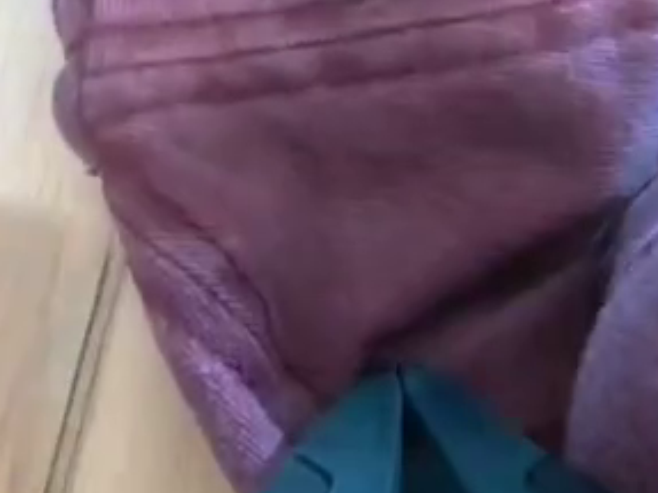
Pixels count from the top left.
Prompt: What is the depth value of point column 251, row 407 in millimetres? Roughly is fine.
Response: 100 millimetres

Prompt: What is the depth value of point column 390, row 409 in millimetres? Roughly is fine.
Response: 87 millimetres

Prompt: What is the depth value of point column 218, row 99 in millimetres? Roughly is fine.
Response: 98 millimetres

Prompt: What is the depth value of point column 205, row 95 in millimetres? Roughly is fine.
Response: 98 millimetres

Prompt: What is the depth value of point column 423, row 345 in millimetres? Roughly is fine.
Response: 101 millimetres

Prompt: What is the depth value of point column 381, row 260 in millimetres? Roughly is fine.
Response: 98 millimetres

Prompt: Tell me how far into the scene point column 51, row 257 sits, measured from the camera. Answer in millimetres. Roughly is fine.
Response: 112 millimetres

Prompt: Please determine how far apart point column 381, row 260 and point column 218, row 99 are. Answer in millimetres. Roughly is fine.
Response: 30 millimetres

